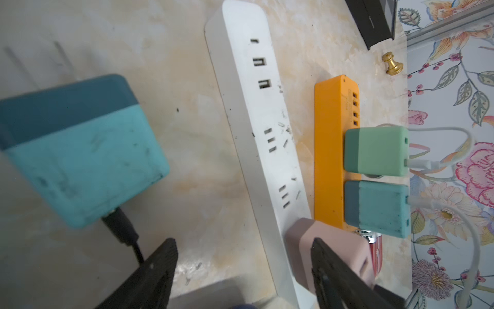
<question>The teal charger at pixel column 376, row 206 — how far ahead of the fingertips along the approach axis?</question>
<answer>The axial distance from the jaws to the teal charger at pixel column 376, row 206 is 2.1 inches.</answer>
<question>For the next grasp on the orange power strip at pixel column 337, row 102, shift left or shift right?</question>
<answer>For alignment with the orange power strip at pixel column 337, row 102, the direction of travel is right.</answer>
<question>Tell me which way, left or right, the TCP should go for the teal charger at pixel column 376, row 206.</question>
<answer>From the hand's current position, the teal charger at pixel column 376, row 206 is to the right.</answer>
<question>Depth reading at the white power strip at pixel column 237, row 28?</question>
<answer>From the viewpoint of this photo, the white power strip at pixel column 237, row 28 is 4.3 inches away.</answer>
<question>How far does the hand have to reach forward to get level with the orange power strip at pixel column 337, row 102?</question>
<answer>Along where the gripper points, the separation between its tips and the orange power strip at pixel column 337, row 102 is 4.9 inches.</answer>
